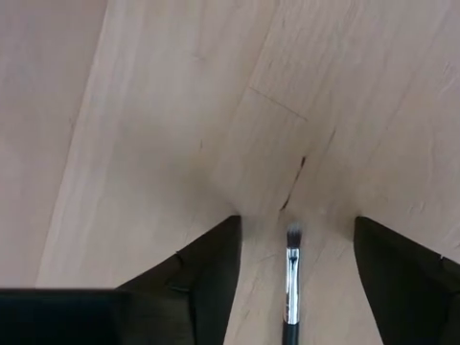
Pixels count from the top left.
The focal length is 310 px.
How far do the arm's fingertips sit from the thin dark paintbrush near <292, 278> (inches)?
0.6 in
